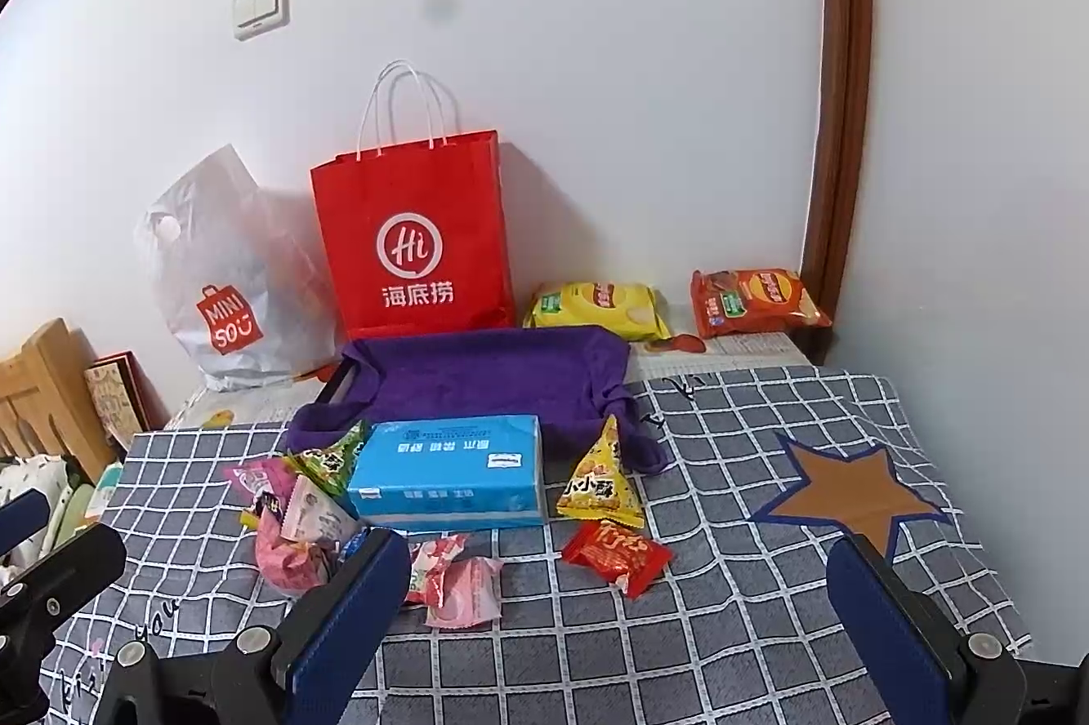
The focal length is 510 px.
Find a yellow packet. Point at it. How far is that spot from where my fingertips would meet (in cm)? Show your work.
Where the fingertips would meet: at (623, 531), depth ≈ 12.9 cm
Yellow packet: at (624, 310), depth ≈ 66.3 cm
Ahead = object depth − fingertip depth = 66.3 − 12.9 = 53.4 cm
Right of the fingertips ≈ 0.6 cm
Down from the fingertips ≈ -14.5 cm
Straight-line distance = √(ahead² + right² + down²) = √(53.4² + 0.6² + (-14.5)²) = 55.3 cm
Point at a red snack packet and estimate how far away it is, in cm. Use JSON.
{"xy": [624, 557], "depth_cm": 34.9}
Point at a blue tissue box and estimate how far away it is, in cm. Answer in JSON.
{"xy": [420, 476], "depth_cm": 36.5}
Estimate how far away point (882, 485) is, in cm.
42.0
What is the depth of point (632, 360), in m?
0.62
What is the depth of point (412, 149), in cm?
48.7
